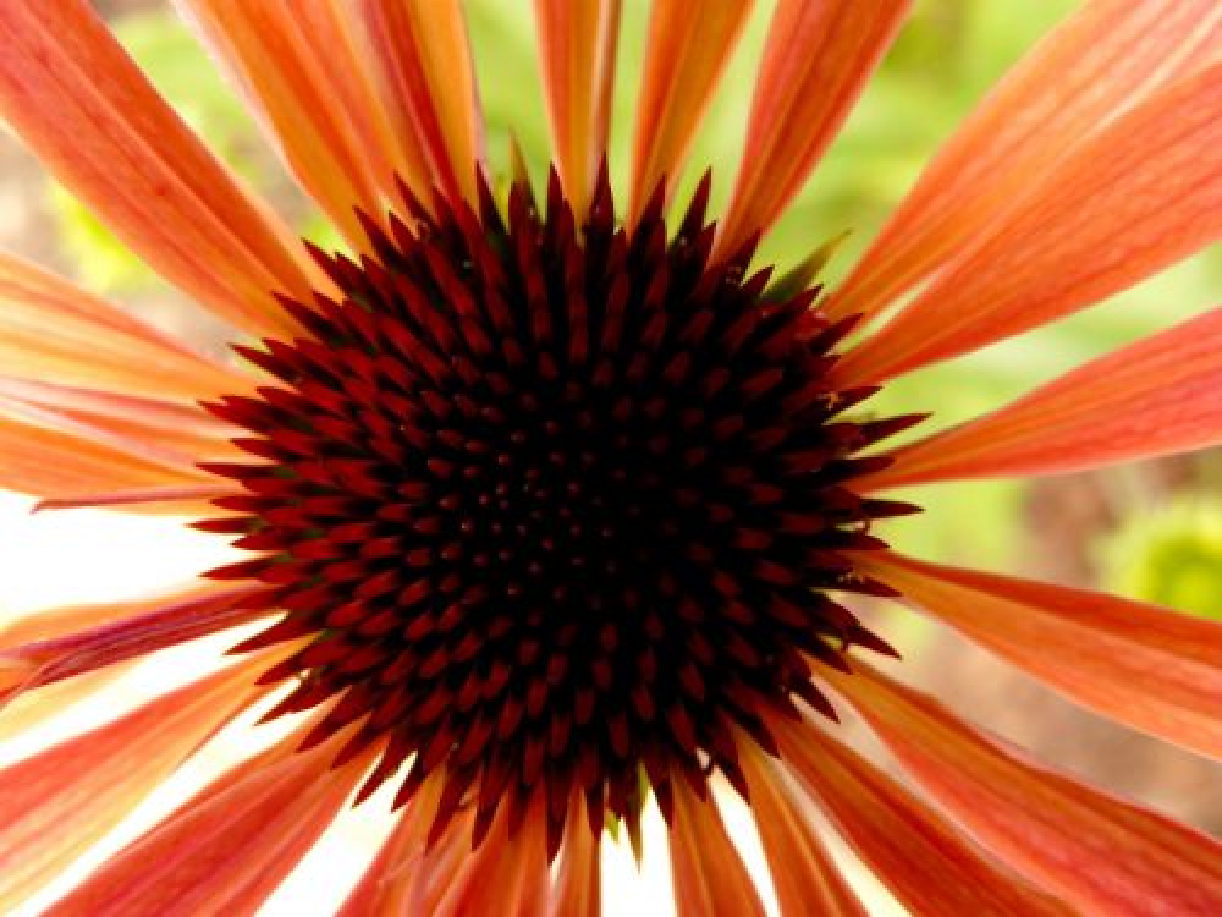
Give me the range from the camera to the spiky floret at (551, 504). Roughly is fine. approx. 12 centimetres
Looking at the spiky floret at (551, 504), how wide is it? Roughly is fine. approx. 3 centimetres
